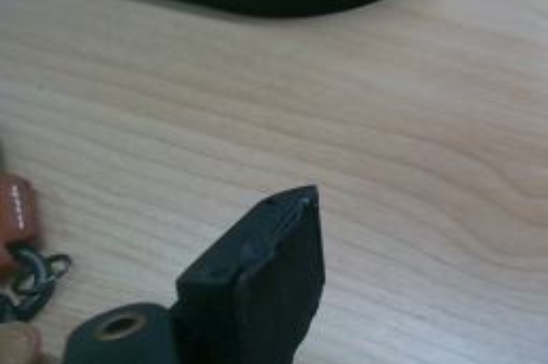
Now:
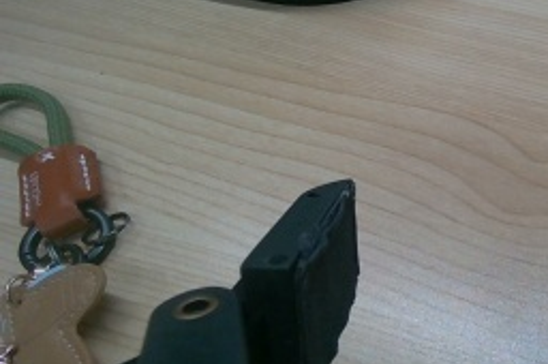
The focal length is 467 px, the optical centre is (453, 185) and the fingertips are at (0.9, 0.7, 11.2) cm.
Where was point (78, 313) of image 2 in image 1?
out of view
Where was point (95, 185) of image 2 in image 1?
[30, 221]
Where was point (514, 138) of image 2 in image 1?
[505, 170]
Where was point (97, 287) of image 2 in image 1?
[30, 350]
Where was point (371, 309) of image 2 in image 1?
[343, 343]
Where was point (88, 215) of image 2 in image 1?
[21, 257]
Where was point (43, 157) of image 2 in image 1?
out of view
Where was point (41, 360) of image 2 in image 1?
out of view
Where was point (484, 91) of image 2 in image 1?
[471, 118]
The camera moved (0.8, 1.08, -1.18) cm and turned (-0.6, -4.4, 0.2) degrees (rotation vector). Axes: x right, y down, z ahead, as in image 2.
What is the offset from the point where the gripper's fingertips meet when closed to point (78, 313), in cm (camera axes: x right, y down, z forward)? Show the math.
Same point in image 1: out of view, so can't triangulate
Depth by eye: about 13.6 cm
Right of the camera = (x - centre x) * depth / focal length = (78 - 453) * 13.6 / 467 = -10.9 cm
Down from the camera = (y - centre y) * depth / focal length = (313 - 185) * 13.6 / 467 = 3.7 cm
From the fingertips = (right, down, depth) - fingertips = (-10.9, 3.7, 13.6) - (0.9, 0.7, 11.2) = (-11.8, 3.0, 2.4) cm
If I closed now, would that point be between the fingertips? no
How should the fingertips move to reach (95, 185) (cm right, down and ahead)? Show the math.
Same point in image 1: (30, 221)
Lens distortion: small
Corrected for the turn = (30, 221) rotated by (0.6, 4.4, -0.2) degrees = (92, 215)
Parallax in y = 215 - 185 = 30 px
Pixels from centre = 215 - 185 = 30 px
Depth = (focal length * move down - pixels from centre * move ahead) / parallax = (467 * 1.08 - 30 * (-1.18)) / 30 = (504.36 - (-35.4)) / 30 = 539.76 / 30 = 18.0 cm
Right of the camera = (x - centre x) * depth / focal length = (95 - 453) * 18.0 / 467 = -13.8 cm
Down from the camera = (y - centre y) * depth / focal length = (185 - 185) * 18.0 / 467 = 0.0 cm
From the fingertips = (right, down, depth) - fingertips = (-13.8, 0.0, 18.0) - (0.9, 0.7, 11.2) = (-14.7, -0.7, 6.8) cm
If I closed now, would that point be between the fingertips? no
